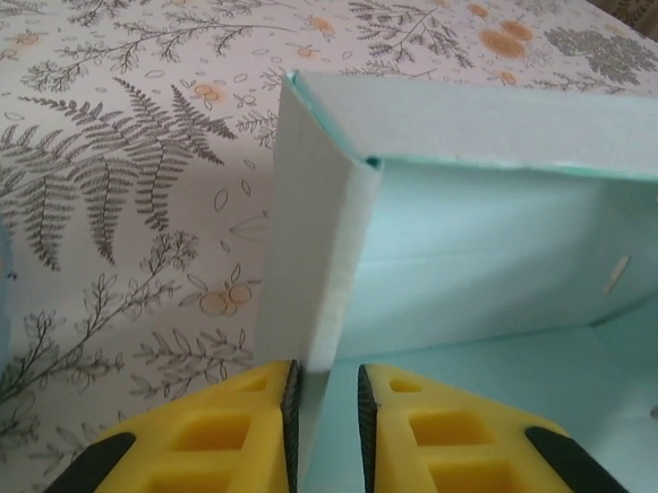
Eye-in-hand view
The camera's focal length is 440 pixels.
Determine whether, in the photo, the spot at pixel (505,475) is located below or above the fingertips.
below
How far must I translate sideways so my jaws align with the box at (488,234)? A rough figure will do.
2 in right
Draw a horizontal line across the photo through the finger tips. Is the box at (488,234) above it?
yes
